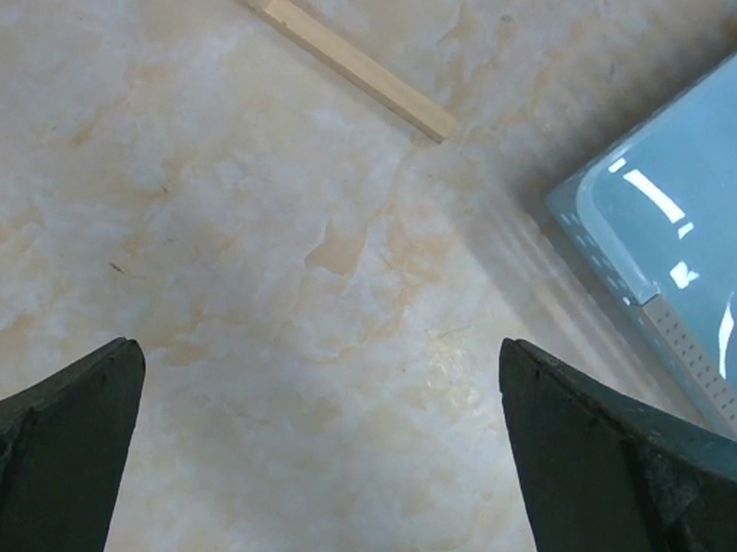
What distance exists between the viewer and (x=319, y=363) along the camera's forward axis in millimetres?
376

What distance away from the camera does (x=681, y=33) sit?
37.3 centimetres

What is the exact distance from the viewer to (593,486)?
0.327 ft

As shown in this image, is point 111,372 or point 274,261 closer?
point 111,372

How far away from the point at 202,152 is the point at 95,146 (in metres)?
0.065

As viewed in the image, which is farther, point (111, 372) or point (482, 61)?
point (482, 61)

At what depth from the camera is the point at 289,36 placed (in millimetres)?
358

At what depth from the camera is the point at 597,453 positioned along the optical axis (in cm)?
9.8

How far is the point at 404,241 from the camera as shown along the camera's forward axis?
37.3 centimetres

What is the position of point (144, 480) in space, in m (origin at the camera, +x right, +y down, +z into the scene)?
(-0.139, 0.127, 0.376)

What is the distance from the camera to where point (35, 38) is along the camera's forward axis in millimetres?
356

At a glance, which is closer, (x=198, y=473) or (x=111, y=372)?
(x=111, y=372)

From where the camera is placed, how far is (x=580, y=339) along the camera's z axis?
382 millimetres

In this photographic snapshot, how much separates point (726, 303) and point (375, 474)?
0.230 m

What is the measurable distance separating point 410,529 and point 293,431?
94 millimetres

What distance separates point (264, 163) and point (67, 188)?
121mm

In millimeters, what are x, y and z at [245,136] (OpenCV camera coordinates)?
(-73, -83, 365)

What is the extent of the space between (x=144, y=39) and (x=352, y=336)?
0.216 m

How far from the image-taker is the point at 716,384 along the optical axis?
0.300 meters

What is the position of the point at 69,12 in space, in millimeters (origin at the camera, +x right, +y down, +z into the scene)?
(-179, -158, 356)

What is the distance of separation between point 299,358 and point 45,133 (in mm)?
205
